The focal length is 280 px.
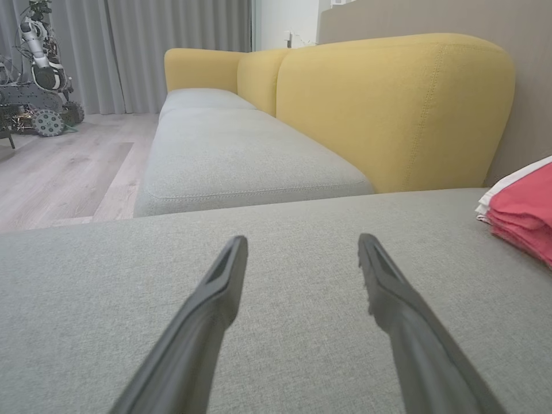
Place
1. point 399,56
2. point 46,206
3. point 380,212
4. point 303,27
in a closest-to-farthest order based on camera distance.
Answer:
point 380,212 < point 399,56 < point 46,206 < point 303,27

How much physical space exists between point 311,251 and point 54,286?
25.9cm

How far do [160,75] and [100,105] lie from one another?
28.03 inches

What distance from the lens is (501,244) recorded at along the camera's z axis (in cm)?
34.7

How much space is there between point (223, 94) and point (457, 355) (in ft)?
7.87

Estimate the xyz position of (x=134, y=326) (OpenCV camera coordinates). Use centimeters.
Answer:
(-11.4, 9.7, 23.2)

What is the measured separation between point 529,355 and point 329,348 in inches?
6.74

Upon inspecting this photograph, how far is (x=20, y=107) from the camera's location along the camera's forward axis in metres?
2.35

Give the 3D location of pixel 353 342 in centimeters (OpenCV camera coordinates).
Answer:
(6.2, 11.0, 21.6)

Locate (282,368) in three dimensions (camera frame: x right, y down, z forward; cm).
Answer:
(0.4, 11.8, 19.9)

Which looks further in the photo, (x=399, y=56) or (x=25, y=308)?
(x=399, y=56)

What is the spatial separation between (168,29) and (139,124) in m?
1.15

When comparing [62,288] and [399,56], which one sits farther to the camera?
[399,56]

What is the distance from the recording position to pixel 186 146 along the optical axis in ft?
2.65

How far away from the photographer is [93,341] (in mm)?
220

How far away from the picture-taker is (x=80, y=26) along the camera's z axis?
288.5 centimetres

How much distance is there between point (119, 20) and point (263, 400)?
375.8cm

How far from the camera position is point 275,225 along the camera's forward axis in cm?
38.7

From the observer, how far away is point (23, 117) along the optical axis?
7.453ft

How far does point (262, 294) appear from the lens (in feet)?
0.87

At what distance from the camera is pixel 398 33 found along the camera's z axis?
1.08m

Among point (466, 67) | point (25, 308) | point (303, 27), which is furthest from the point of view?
point (303, 27)

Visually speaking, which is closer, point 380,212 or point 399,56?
point 380,212
